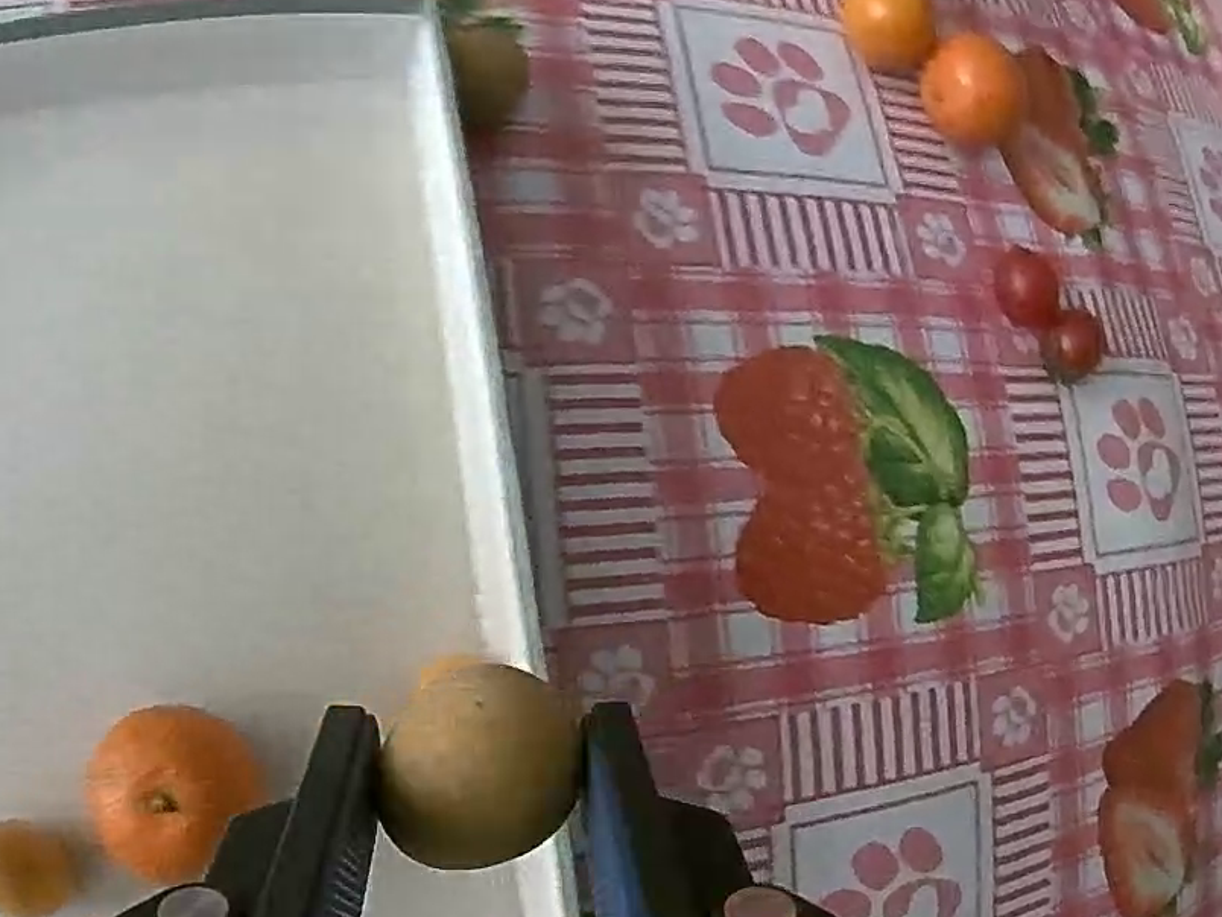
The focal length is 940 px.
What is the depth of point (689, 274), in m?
0.255
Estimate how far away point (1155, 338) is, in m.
0.293
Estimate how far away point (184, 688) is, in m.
0.208
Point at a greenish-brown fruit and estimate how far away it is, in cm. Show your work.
Location: (481, 765)
Edges: (380, 763), (579, 763)
Apparent size = 579 - 380 = 199 px
True size ≈ 2.5 cm
Distance = focal length × true size / apparent size = 940 × 2.5 / 199 = 11.8 cm
